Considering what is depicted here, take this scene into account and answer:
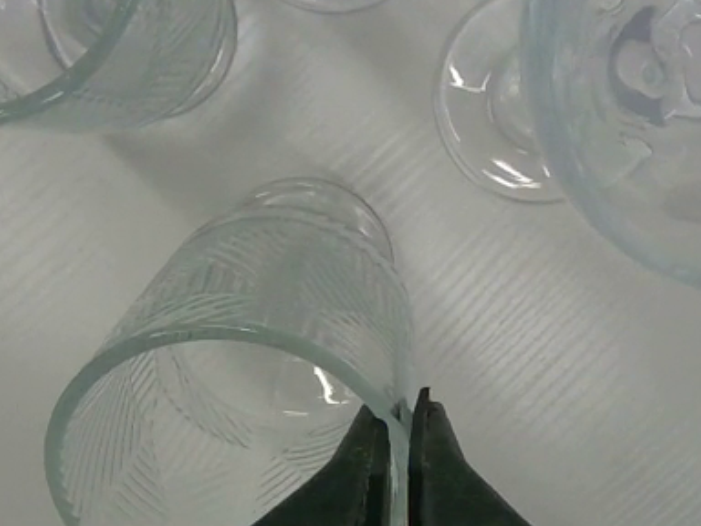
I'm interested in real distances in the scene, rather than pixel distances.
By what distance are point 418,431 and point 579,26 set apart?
165 mm

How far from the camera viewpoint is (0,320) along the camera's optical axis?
0.247 meters

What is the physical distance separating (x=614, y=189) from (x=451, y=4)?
3.18 inches

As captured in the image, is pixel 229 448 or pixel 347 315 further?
pixel 229 448

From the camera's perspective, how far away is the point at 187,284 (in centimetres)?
14.3

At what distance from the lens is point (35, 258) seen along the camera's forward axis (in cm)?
24.4

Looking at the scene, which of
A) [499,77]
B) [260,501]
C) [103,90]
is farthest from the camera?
[499,77]

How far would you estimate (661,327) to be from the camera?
247 mm

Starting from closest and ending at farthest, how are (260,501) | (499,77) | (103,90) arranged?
1. (103,90)
2. (260,501)
3. (499,77)

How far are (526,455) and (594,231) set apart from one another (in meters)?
0.085

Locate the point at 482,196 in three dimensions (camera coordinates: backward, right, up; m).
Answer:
(-0.240, 0.045, 0.022)

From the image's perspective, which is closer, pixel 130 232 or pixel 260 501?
pixel 260 501

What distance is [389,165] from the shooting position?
0.239 metres

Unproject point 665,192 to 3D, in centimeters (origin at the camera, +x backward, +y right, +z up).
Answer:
(-23.9, 10.9, 2.5)

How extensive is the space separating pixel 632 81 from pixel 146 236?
16.7 centimetres

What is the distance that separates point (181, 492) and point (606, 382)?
0.160 metres

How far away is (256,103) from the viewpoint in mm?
236

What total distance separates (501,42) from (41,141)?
5.82 inches

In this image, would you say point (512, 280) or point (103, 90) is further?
point (512, 280)

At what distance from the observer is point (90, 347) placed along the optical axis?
9.79 inches

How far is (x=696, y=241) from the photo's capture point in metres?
0.242

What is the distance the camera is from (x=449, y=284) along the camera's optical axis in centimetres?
24.5

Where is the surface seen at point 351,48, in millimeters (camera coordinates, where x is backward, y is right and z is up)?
(-233, 1, 67)
